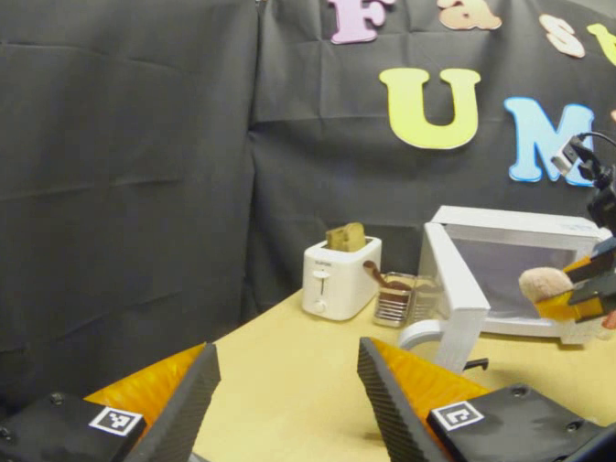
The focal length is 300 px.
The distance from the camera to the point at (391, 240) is 97.9 centimetres.
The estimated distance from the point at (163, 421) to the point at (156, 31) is 96.0 centimetres.
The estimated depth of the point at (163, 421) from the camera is 6.7 centimetres.
